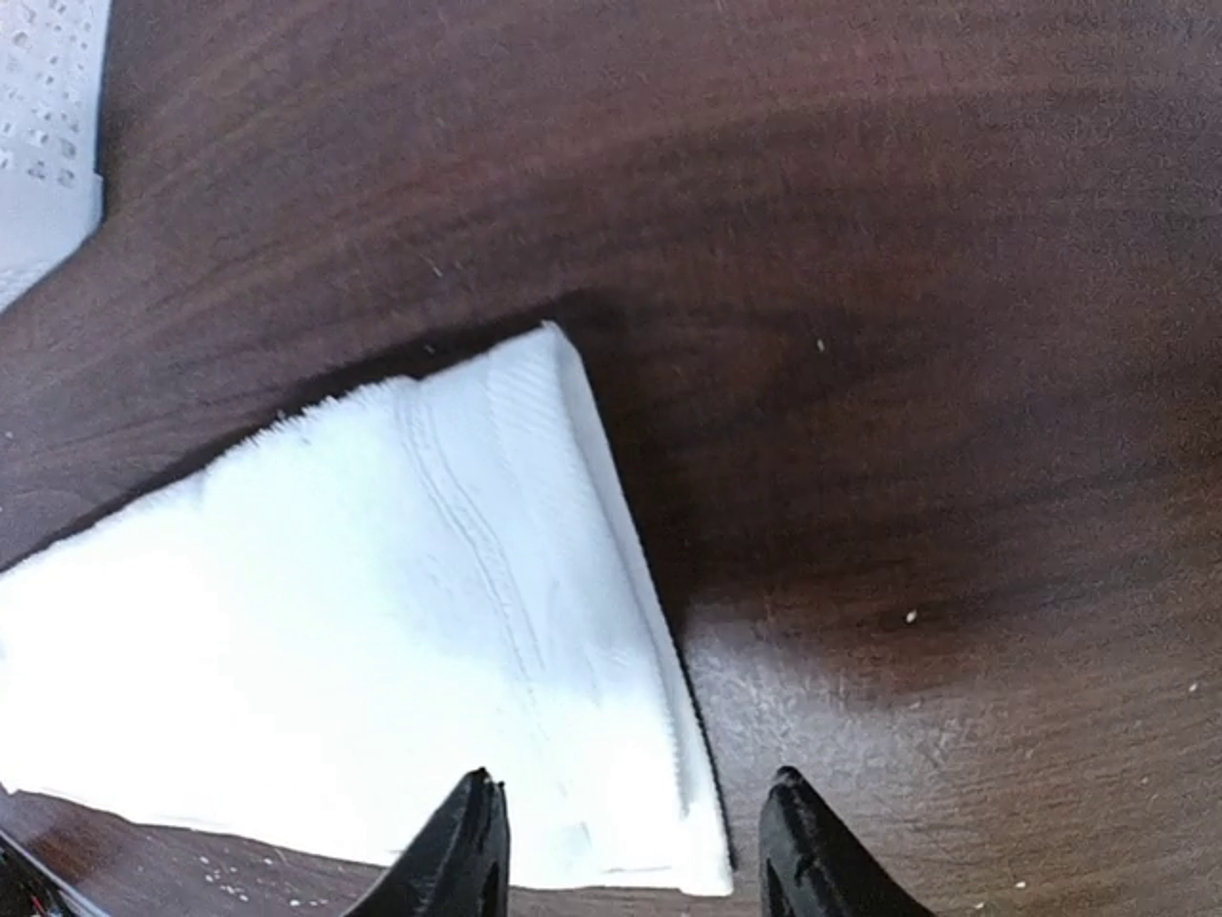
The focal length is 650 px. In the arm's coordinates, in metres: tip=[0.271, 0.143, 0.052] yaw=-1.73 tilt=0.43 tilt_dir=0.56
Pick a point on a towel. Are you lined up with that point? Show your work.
Towel: pixel (396, 597)
Going straight down, the gripper lands at: (670, 722)
Error right in the image ≈ -0.059 m
Error up in the image ≈ 0.022 m
Image right, in the arm's axes = (cos(yaw), sin(yaw)) = (cos(-1.73), sin(-1.73)) = (-0.159, -0.987)
Image up, in the arm's axes = (-sin(yaw), cos(yaw)) = (0.987, -0.159)
Move = error right × image right + error up × image up = -0.059 × (-0.159, -0.987) + 0.022 × (0.987, -0.159) = (0.031, 0.055) m
New position = tip + move = (0.271, 0.143) + (0.031, 0.055) = (0.302, 0.198) m
Length of the move = √(0.031² + 0.055²) = 0.063 m
Lined up (within 0.02 m)? 0.063 ≥ 0.02, so no
